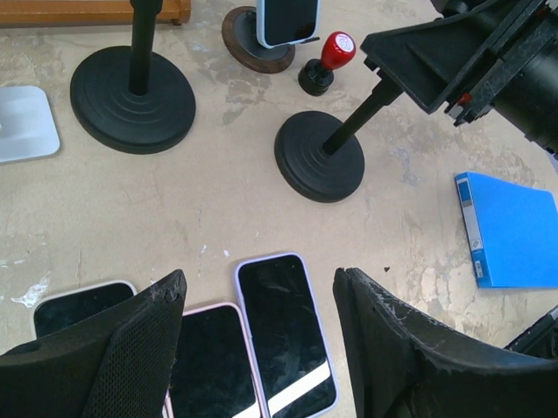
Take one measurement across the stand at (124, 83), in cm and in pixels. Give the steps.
Actual size ≈ 10.3 cm
Endpoints: (72, 101), (175, 66)
Apparent size = sqrt((175 - 72)^2 + (101 - 66)^2) = 109 px
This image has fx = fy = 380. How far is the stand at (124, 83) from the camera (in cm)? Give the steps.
Distance from the camera = focal length * actual size / apparent size = 380 * 10.3 / 109 = 35.9 cm
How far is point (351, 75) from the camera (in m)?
0.51
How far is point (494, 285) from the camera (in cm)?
47.5
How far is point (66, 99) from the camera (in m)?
0.34
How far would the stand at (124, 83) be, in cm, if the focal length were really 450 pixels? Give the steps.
Distance from the camera = focal length * actual size / apparent size = 450 * 10.3 / 109 = 42.5 cm
